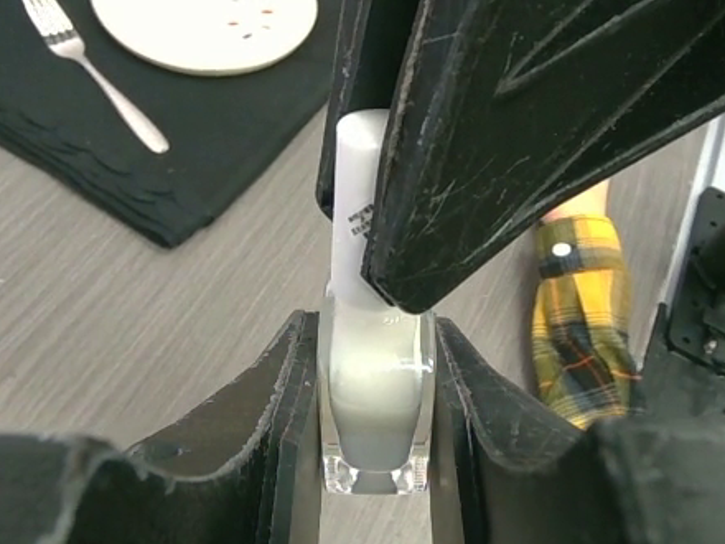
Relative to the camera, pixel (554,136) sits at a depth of 9 cm.
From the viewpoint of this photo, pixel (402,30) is 10 cm away.
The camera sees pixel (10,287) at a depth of 45 cm.
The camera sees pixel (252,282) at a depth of 48 cm.
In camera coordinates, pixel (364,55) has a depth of 10 cm.
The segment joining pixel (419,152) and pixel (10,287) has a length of 44 cm.
